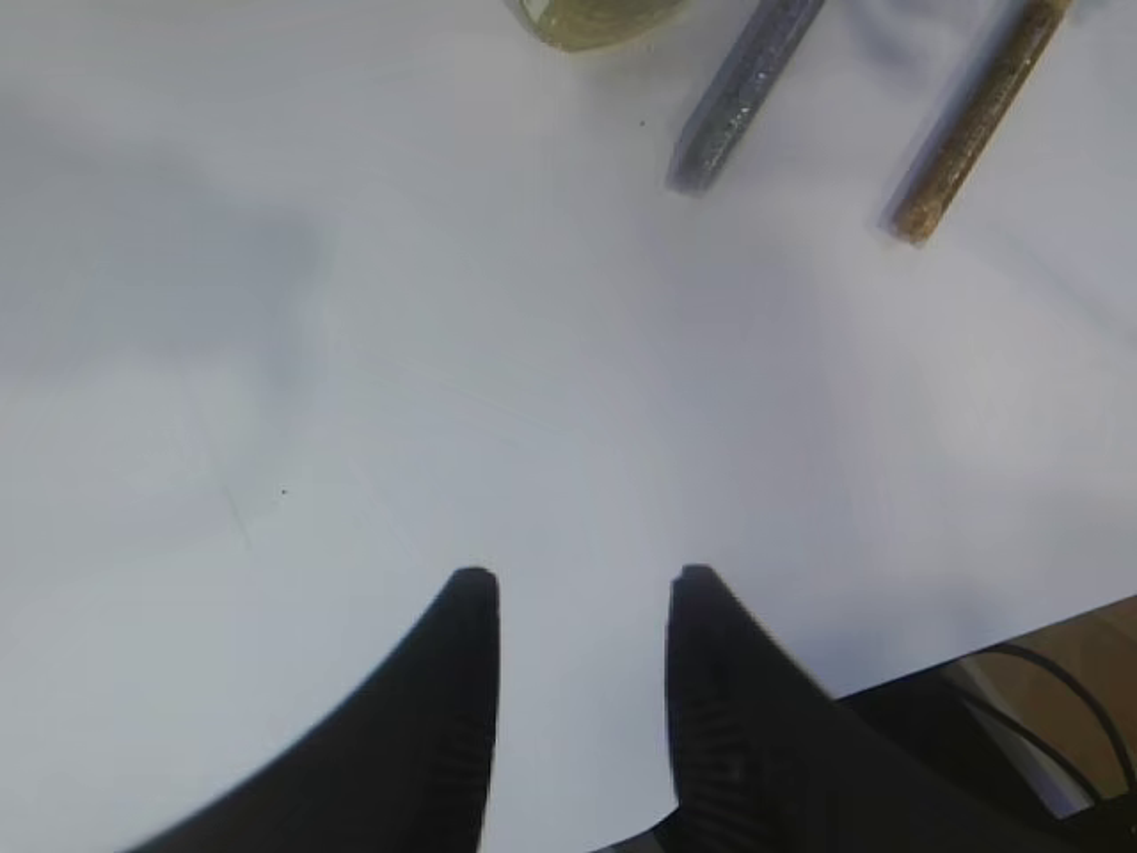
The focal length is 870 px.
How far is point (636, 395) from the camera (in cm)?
31.2
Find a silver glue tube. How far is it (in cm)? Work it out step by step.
Pixel: (771, 36)
Edges: (718, 75), (762, 102)
Apparent size = √((762 - 718)² + (102 - 75)²) = 52 px
Physical size ≈ 1.9 cm
Depth = focal length × physical size / apparent size = 870 × 1.9 / 52 = 31.8 cm
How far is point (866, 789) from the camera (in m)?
0.07
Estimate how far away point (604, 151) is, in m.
0.30
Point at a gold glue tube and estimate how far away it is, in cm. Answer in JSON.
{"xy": [953, 160], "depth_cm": 32.5}
